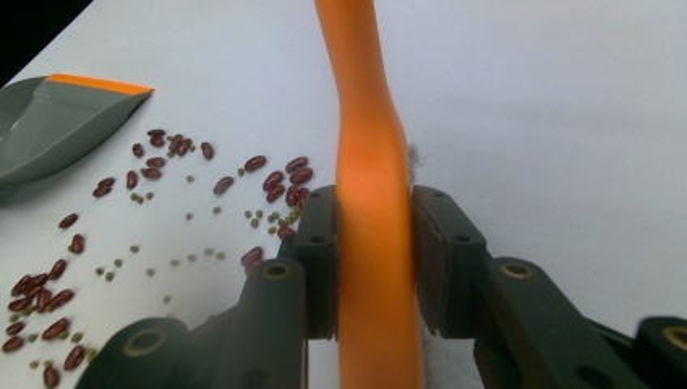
Relative to the camera, pixel 407,294 sits at a depth of 0.09 m.
Looking through the camera, pixel 51,273 is about 0.25 m away.
From the lens, pixel 490,339 is about 0.07 m away.
By my estimate, pixel 149,250 is 0.24 m from the camera.
